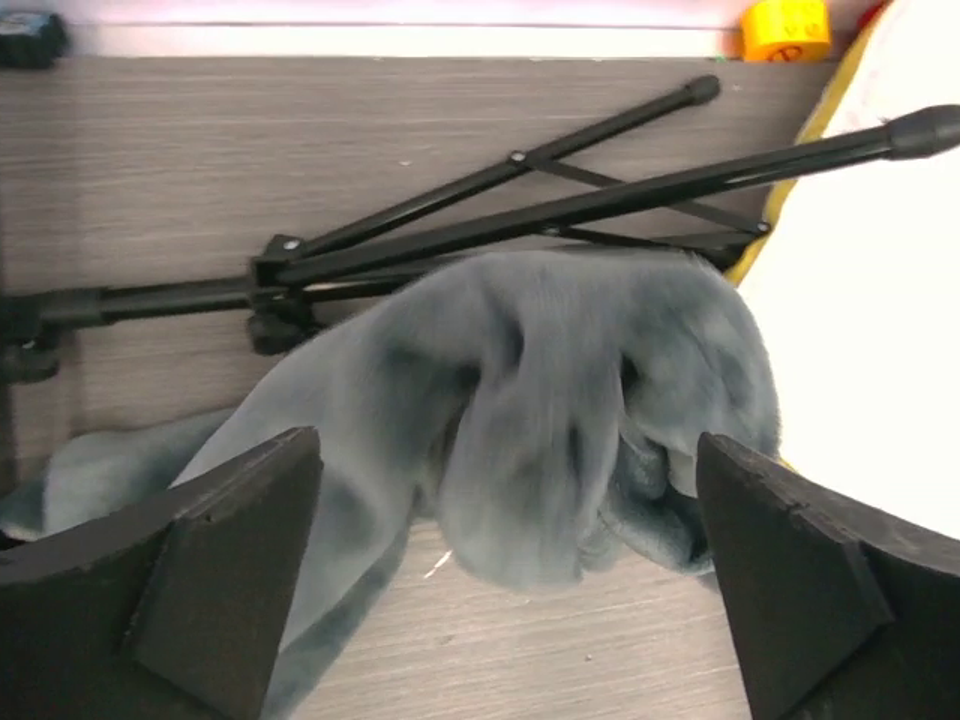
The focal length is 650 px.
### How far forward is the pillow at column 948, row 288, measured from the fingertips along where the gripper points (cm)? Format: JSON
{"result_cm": 19}

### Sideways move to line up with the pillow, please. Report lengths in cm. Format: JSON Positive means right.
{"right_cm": 25}

